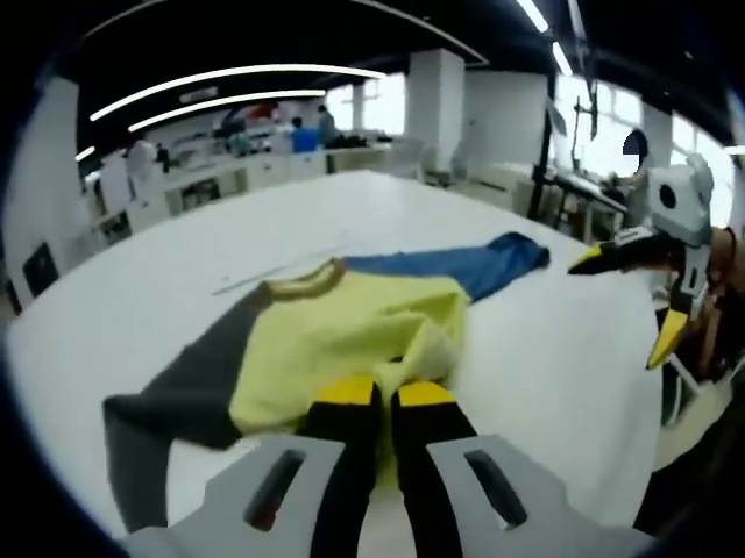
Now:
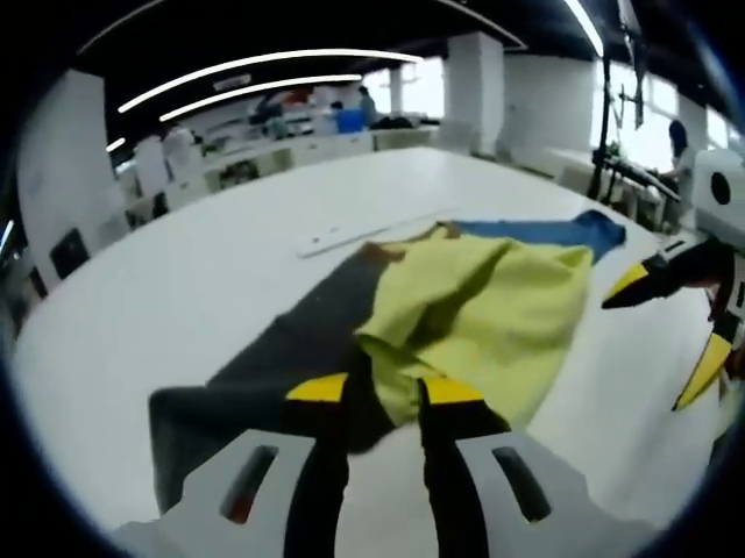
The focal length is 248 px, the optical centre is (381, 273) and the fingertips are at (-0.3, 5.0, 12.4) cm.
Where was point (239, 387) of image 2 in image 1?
[173, 395]
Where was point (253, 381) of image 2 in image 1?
[185, 393]
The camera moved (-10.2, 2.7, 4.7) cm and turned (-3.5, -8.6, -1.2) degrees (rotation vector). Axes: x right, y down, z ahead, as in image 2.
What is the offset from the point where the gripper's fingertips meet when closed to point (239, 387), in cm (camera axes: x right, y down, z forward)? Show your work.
In image 1: (173, 395)
Lens distortion: too large to triangulate
Depth ≈ 14.1 cm
Right of the camera ≈ -10.1 cm
Down from the camera ≈ 8.2 cm
Offset = (right, down, depth) − fingertips = (-10.1, 8.2, 14.1) − (-0.3, 5.0, 12.4) = (-9.8, 3.2, 1.7) cm
Would closing now pinch that exact spot? no
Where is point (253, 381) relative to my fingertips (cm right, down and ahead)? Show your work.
In image 1: (185, 393)
Lens distortion: too large to triangulate
Depth ≈ 15.2 cm
Right of the camera ≈ -9.4 cm
Down from the camera ≈ 8.0 cm
Offset = (right, down, depth) − fingertips = (-9.4, 8.0, 15.2) − (-0.3, 5.0, 12.4) = (-9.1, 3.0, 2.8) cm
Would closing now pinch that exact spot? no
